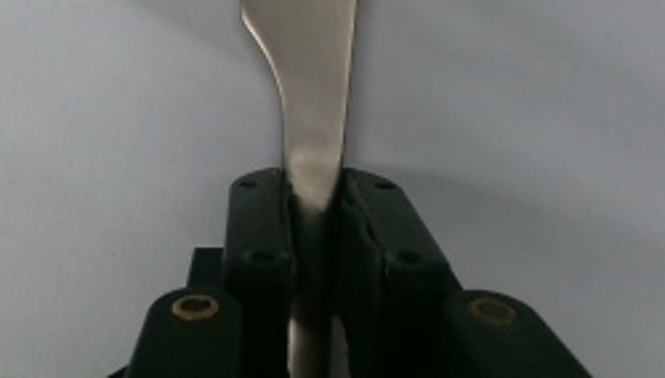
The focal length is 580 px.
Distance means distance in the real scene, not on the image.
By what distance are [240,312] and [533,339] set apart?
0.033 m

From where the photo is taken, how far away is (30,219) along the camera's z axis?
0.103 m

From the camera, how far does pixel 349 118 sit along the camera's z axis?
9.8 cm

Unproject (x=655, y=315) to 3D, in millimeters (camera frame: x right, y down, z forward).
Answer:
(61, 24, 119)

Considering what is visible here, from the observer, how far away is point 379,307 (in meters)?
0.075

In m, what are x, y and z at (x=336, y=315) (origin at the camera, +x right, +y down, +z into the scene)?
(0.000, 0.020, 0.095)

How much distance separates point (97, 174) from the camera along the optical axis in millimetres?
104

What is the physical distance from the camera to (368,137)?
0.103 metres

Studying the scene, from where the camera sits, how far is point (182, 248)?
0.107m

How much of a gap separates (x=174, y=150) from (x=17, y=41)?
36 millimetres

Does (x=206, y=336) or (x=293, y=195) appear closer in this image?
(x=206, y=336)

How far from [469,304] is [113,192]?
0.067 meters

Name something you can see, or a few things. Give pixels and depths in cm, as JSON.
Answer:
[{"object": "knife", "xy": [301, 27], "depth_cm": 9.2}]

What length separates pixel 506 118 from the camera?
0.367 feet

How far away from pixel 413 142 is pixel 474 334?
0.048 meters

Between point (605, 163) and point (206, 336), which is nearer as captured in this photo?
point (206, 336)

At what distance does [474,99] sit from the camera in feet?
0.363

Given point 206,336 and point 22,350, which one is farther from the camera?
point 22,350
